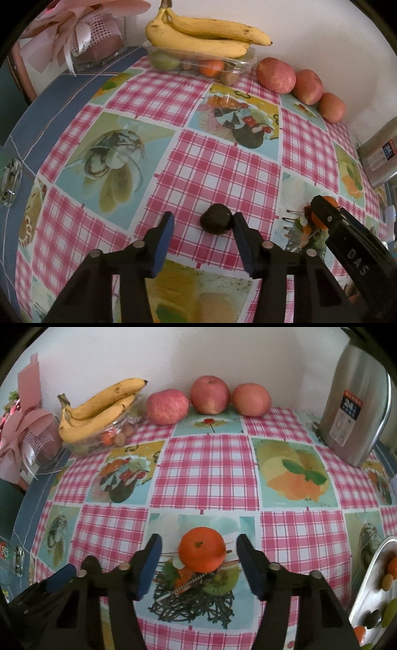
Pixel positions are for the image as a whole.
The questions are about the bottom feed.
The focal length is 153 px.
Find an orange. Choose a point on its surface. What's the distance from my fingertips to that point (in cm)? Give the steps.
Where the fingertips would meet: pixel (199, 540), depth ≈ 12.9 cm
Orange: pixel (202, 550), depth ≈ 11.1 cm
Forward = object depth − fingertip depth = 11.1 − 12.9 = -1.8 cm
Right of the fingertips ≈ 0.2 cm
Down from the fingertips ≈ 0.3 cm
Distance = √(forward² + right² + down²) = √((-1.8)² + 0.2² + 0.3²) = 1.8 cm
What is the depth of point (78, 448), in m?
0.237
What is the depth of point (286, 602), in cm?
4.6
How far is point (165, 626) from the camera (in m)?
0.105
